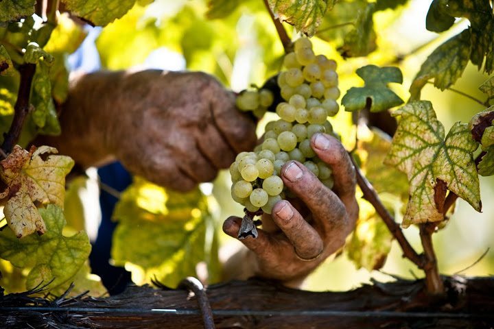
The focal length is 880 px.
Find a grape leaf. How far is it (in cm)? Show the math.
Location: (433, 162)
Opposite edges: (416, 102), (442, 217)
Span in pixels = √((442 − 416)² + (217 − 102)²) = 118 px
Actual span ≈ 8.2 cm
Depth = focal length × actual span ÷ span in pixels = 880 × 8.2 ÷ 118 = 61.2 cm
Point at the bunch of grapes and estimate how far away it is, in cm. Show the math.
Location: (289, 129)
Opposite edges: (250, 212), (319, 55)
Span in pixels = √((319 − 250)² + (212 − 55)²) = 171 px
Actual span ≈ 12.7 cm
Depth = focal length × actual span ÷ span in pixels = 880 × 12.7 ÷ 171 = 65.4 cm
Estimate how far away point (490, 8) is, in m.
0.637
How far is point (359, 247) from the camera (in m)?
0.807
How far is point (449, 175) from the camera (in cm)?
59.6
